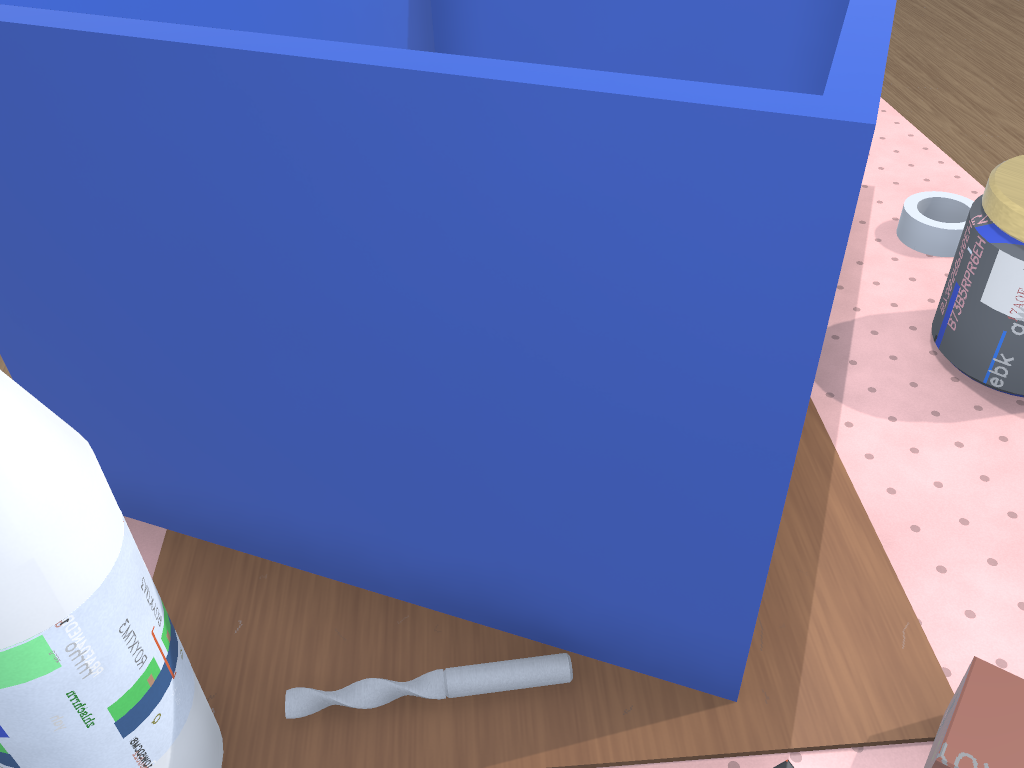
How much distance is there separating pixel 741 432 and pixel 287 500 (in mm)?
184

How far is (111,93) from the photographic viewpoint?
0.255 metres

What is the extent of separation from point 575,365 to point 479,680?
13.6cm

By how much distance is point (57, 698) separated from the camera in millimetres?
237

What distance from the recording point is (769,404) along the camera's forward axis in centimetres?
24.0

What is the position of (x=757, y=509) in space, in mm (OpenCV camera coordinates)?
(72, 37, 266)

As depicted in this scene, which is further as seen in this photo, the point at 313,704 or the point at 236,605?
the point at 236,605

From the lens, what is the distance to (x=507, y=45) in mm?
620

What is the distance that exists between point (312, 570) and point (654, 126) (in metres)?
0.248

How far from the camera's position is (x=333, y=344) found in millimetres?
286

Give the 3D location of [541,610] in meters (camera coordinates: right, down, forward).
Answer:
(0.011, 0.084, 0.336)

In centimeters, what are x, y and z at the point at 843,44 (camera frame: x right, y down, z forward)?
(8.0, -8.2, 22.1)

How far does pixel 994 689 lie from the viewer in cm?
28.9

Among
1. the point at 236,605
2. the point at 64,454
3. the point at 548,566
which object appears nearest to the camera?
the point at 64,454

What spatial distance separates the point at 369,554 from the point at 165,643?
9.7 centimetres

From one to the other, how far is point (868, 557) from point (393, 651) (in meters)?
0.197

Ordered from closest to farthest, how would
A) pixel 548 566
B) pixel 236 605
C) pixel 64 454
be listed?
pixel 64 454 < pixel 548 566 < pixel 236 605

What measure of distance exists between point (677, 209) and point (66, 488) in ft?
0.528

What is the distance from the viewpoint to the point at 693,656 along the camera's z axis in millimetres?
321

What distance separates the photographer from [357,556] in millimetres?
358

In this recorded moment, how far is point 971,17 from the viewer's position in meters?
2.559

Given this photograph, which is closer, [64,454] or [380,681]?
[64,454]
